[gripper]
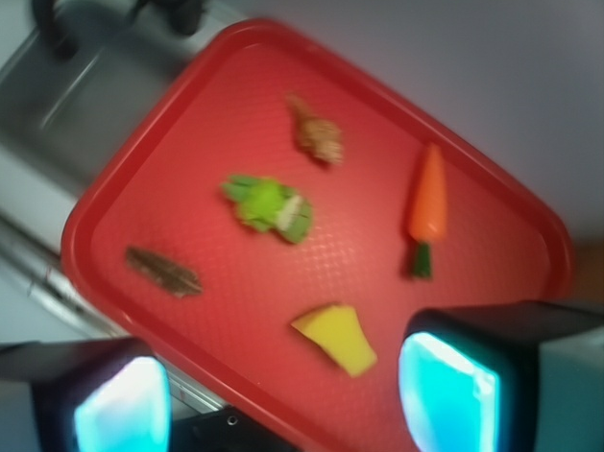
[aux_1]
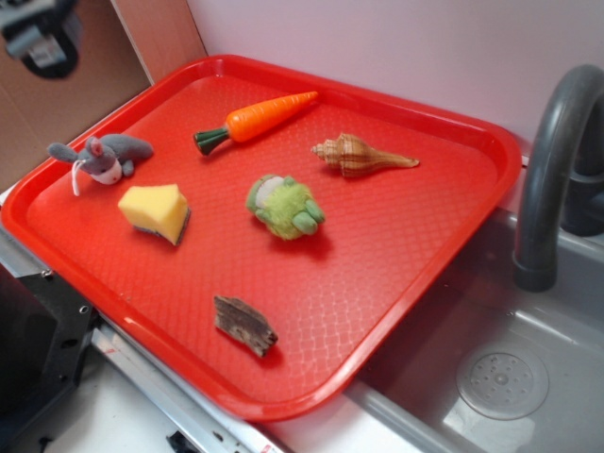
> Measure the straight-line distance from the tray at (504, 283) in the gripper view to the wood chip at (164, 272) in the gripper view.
About 11.9 inches
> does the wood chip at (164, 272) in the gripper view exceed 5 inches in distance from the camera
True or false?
True
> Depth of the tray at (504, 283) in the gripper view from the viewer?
About 11.6 inches
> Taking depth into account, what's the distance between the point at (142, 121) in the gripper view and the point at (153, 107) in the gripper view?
About 0.6 inches
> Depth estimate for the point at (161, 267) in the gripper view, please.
About 9.2 inches
